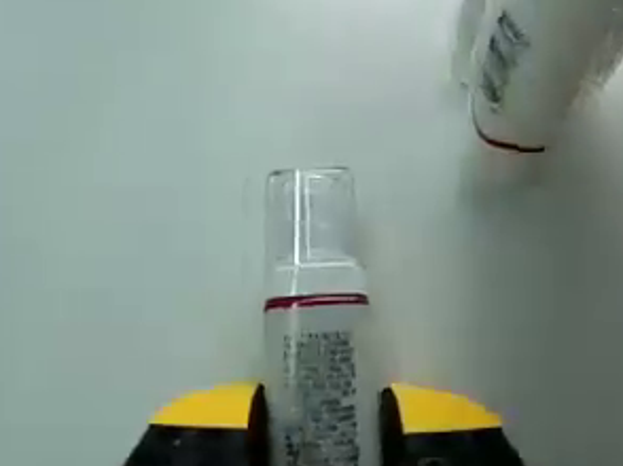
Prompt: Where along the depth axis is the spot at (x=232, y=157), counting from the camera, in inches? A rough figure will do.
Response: About 6 inches from the camera.

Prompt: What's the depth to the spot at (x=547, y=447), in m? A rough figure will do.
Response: The spot at (x=547, y=447) sits about 0.12 metres away.

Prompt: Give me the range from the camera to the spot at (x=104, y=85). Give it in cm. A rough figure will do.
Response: Looks like 18 centimetres.

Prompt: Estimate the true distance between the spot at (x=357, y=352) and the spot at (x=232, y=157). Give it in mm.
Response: That's roughly 90 millimetres.

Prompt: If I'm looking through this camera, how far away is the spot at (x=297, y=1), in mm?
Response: 203 millimetres or so.

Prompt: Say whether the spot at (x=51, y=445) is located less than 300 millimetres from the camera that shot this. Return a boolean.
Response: True

